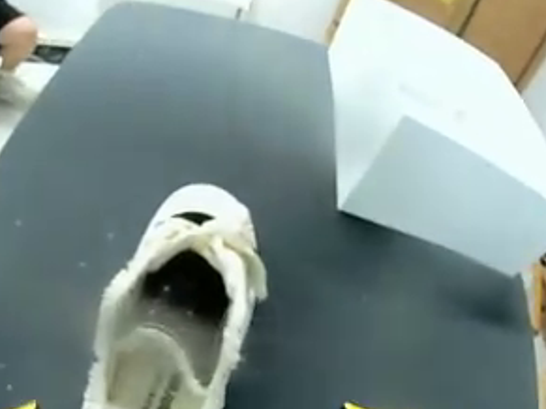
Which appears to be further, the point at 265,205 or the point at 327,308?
the point at 265,205

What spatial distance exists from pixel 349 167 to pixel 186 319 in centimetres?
27.3

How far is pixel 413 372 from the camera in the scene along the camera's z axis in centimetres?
34.4

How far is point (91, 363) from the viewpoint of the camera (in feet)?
0.84

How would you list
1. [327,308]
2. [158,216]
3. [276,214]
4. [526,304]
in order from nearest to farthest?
[158,216] < [327,308] < [276,214] < [526,304]

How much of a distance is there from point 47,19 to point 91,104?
4.719 feet

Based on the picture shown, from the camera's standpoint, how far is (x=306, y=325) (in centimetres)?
33.8

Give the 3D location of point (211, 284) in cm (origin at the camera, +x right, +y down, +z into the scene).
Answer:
(-4.1, 5.3, 26.1)

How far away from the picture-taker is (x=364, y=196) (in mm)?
418

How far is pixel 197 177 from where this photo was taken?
402 mm

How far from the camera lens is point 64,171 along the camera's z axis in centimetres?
35.6

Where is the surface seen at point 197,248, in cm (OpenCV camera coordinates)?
(-5.0, 2.9, 26.3)

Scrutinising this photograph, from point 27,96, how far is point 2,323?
1.50 meters

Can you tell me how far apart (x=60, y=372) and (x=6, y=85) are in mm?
1573

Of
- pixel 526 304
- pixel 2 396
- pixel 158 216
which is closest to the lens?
pixel 2 396

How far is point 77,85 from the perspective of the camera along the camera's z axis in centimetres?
44.4

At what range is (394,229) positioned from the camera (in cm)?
45.1

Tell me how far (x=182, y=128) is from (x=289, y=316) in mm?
242

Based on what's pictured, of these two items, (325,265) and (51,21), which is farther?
(51,21)

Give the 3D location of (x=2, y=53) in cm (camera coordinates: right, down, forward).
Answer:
(-90.1, -58.8, 110.1)

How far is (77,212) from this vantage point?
0.33 metres

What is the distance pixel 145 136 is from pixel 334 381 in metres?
0.32

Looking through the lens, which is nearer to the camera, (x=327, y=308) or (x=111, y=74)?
(x=327, y=308)
